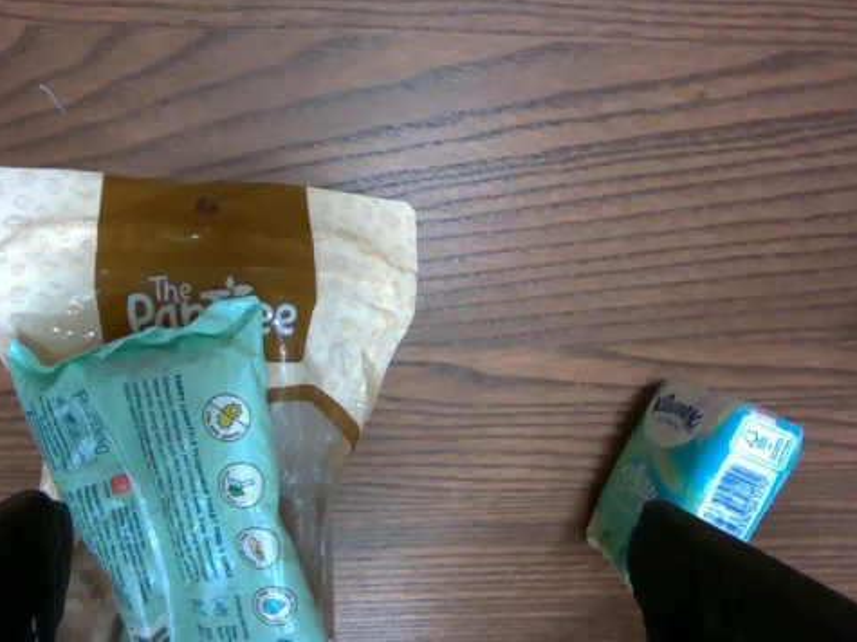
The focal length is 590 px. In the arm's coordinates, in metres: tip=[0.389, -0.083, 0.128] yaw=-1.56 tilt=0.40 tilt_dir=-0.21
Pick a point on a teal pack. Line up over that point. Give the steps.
Teal pack: pixel (709, 458)
Spot straight below the gripper: (313, 399)
Gap right in the picture ≈ 0.131 m
Gap up in the picture ≈ -0.018 m
Picture right, in the arm's axes = (cos(yaw), sin(yaw)) = (cos(-1.56), sin(-1.56)) = (0.011, -1.000)
Picture up, in the arm's axes = (-sin(yaw), cos(yaw)) = (1.000, 0.011)
Move = gap right · picture right + gap up · picture up = 0.131 · (0.011, -1.000) + (-0.018) · (1.000, 0.011) = (-0.017, -0.131) m
Goal = tip + move = (0.389, -0.083) + (-0.017, -0.131) = (0.372, -0.214) m
Distance to move = √((-0.017)² + (-0.131)²) = 0.132 m
Lined up to begin with (within 0.02 m)? 0.132 ≥ 0.02, so no
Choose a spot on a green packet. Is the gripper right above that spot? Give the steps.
Green packet: pixel (148, 415)
Spot straight below the gripper: (313, 399)
Gap right in the picture ≈ -0.046 m
Gap up in the picture ≈ 0.003 m
Picture right, in the arm's axes = (cos(yaw), sin(yaw)) = (cos(-1.56), sin(-1.56)) = (0.011, -1.000)
Picture up, in the arm's axes = (-sin(yaw), cos(yaw)) = (1.000, 0.011)
Move = gap right · picture right + gap up · picture up = -0.046 · (0.011, -1.000) + 0.003 · (1.000, 0.011) = (0.002, 0.046) m
Goal = tip + move = (0.389, -0.083) + (0.002, 0.046) = (0.391, -0.037) m
Distance to move = √(0.002² + 0.046²) = 0.046 m
Lined up (within 0.02 m)? 0.046 ≥ 0.02, so no
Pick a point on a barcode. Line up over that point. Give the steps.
Barcode: pixel (733, 507)
Spot straight below the gripper: (313, 399)
Gap right in the picture ≈ 0.137 m
Gap up in the picture ≈ -0.033 m
Picture right, in the arm's axes = (cos(yaw), sin(yaw)) = (cos(-1.56), sin(-1.56)) = (0.011, -1.000)
Picture up, in the arm's axes = (-sin(yaw), cos(yaw)) = (1.000, 0.011)
Move = gap right · picture right + gap up · picture up = 0.137 · (0.011, -1.000) + (-0.033) · (1.000, 0.011) = (-0.031, -0.137) m
Goal = tip + move = (0.389, -0.083) + (-0.031, -0.137) = (0.358, -0.220) m
Distance to move = √((-0.031)² + (-0.137)²) = 0.140 m
Lined up to begin with (within 0.02 m)? 0.140 ≥ 0.02, so no
